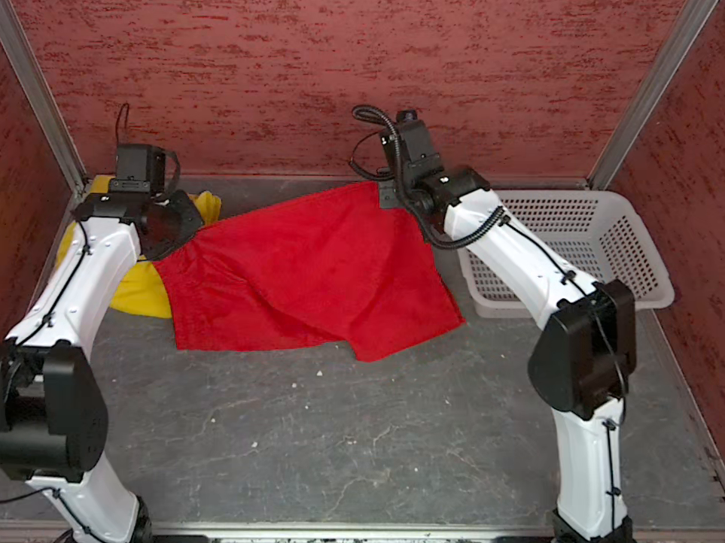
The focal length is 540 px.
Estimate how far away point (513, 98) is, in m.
1.106
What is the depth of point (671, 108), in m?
1.044
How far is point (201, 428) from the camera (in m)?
0.876
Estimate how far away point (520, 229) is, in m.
0.612
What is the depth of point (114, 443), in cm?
86.2
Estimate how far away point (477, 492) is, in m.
0.821
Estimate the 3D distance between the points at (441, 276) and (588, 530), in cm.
47.8
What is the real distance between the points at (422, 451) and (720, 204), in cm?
64.7
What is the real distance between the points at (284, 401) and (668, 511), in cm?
60.4
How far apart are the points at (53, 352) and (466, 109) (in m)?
0.917
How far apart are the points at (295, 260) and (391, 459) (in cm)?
35.8
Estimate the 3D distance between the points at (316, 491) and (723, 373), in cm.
70.0
